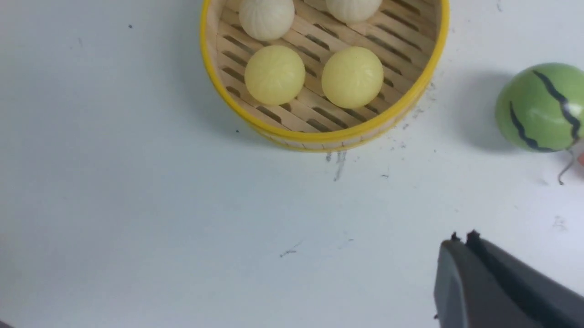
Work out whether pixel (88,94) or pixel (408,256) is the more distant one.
pixel (88,94)
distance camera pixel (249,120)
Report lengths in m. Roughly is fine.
0.38 meters
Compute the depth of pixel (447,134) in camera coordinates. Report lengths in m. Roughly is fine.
0.41 meters
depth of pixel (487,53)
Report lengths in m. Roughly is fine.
0.42 meters
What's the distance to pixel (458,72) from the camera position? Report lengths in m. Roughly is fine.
0.42 meters
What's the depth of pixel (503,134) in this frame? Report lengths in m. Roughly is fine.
0.37 meters
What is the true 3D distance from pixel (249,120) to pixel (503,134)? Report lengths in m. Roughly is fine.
0.23 meters
